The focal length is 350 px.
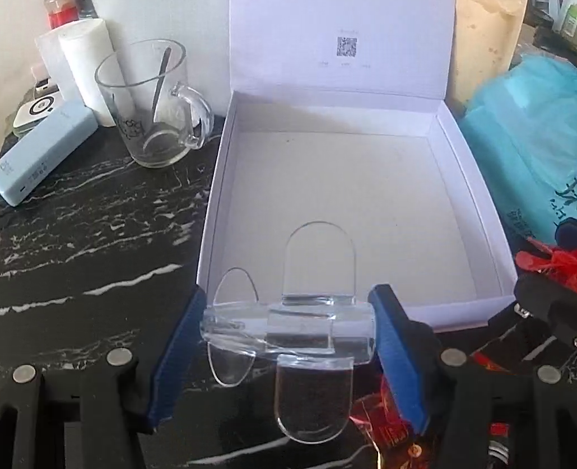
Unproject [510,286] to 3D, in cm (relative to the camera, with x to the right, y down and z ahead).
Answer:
(16.2, 4.2, 21.3)

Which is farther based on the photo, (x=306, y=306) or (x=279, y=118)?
(x=279, y=118)

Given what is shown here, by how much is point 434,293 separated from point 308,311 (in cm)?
19.3

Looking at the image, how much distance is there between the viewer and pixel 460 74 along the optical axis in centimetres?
30.6

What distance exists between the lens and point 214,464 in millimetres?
194

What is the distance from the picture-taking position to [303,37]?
0.28m

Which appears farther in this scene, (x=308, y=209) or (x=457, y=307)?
(x=308, y=209)

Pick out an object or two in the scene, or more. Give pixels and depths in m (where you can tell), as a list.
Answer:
- clear acrylic stand (294, 329)
- black marble desk (75, 261): 0.272 m
- open lilac gift box (461, 166): 0.291 m

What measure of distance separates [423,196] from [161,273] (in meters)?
0.25

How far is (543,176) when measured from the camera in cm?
21.8

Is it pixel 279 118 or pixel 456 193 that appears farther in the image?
pixel 279 118

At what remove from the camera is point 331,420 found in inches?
8.44

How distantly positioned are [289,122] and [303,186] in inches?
3.13

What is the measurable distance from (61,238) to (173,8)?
9.97 inches

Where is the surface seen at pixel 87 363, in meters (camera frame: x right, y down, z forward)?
(-0.157, 0.106, 0.225)

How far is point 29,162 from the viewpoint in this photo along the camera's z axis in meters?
0.30

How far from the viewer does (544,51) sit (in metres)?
0.21

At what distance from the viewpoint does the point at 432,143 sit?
34.9cm
